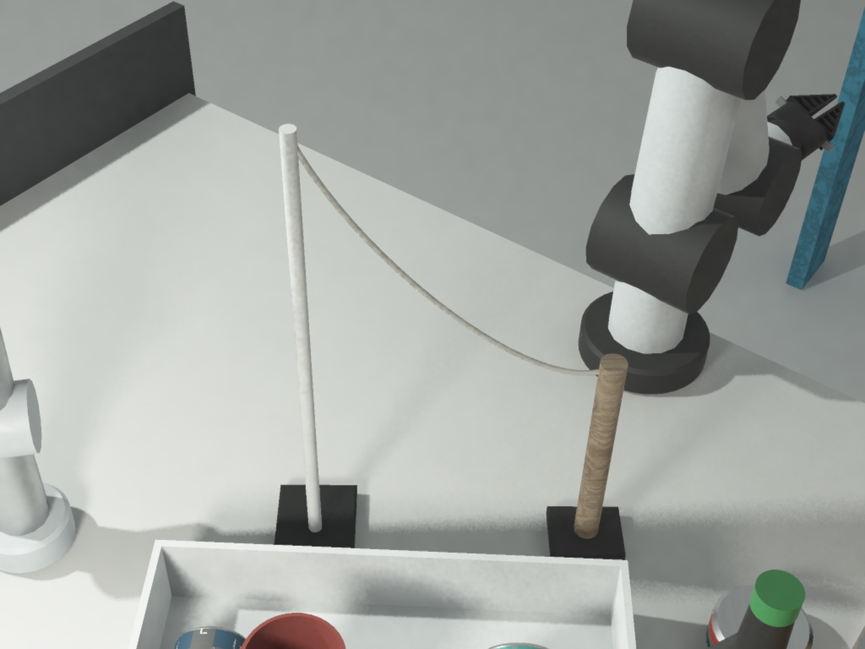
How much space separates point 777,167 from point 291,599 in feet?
2.246

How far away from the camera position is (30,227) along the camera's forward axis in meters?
1.467

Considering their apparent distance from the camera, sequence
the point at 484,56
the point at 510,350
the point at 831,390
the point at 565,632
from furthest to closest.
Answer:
the point at 484,56
the point at 831,390
the point at 565,632
the point at 510,350

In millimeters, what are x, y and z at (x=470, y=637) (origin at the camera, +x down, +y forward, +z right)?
(270, 1060, 33)

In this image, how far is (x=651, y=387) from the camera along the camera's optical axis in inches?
50.07

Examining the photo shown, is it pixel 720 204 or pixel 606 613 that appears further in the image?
pixel 720 204

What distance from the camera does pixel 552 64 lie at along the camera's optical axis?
3.390 metres

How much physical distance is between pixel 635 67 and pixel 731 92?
2.397 m

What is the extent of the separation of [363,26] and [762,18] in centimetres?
262.5

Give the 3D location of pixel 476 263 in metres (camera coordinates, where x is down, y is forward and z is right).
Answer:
(-0.072, 1.436, 0.051)

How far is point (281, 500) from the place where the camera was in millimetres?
1150

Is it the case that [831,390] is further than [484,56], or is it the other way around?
[484,56]

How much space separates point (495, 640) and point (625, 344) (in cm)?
36.8

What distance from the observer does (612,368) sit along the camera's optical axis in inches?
38.74

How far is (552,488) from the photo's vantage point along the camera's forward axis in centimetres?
118.8

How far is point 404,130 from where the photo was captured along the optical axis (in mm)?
3136

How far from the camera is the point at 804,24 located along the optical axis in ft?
11.772

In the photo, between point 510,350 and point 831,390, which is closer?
point 510,350

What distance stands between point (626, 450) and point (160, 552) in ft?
1.541

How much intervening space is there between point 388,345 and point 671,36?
462 millimetres

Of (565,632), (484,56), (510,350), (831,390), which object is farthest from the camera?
(484,56)

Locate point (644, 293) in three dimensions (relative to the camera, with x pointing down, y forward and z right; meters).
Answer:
(-0.031, 1.228, 0.212)

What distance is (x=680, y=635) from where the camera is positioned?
1069 mm
